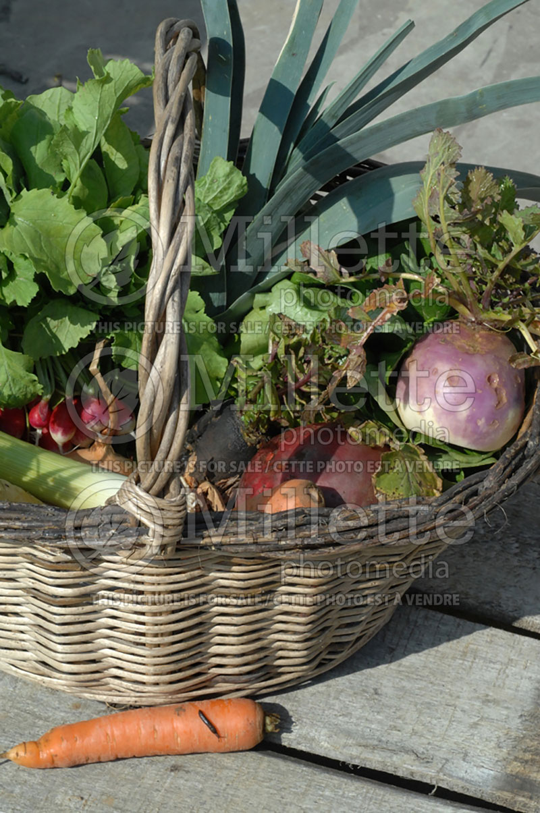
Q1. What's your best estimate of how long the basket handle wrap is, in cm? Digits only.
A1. 29.0

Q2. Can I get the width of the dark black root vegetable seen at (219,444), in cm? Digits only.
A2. 5.7

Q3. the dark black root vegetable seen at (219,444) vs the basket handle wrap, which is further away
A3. dark black root vegetable

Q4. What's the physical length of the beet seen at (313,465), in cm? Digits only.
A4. 9.0

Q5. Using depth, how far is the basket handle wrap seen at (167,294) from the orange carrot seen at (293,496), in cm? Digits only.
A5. 18.1

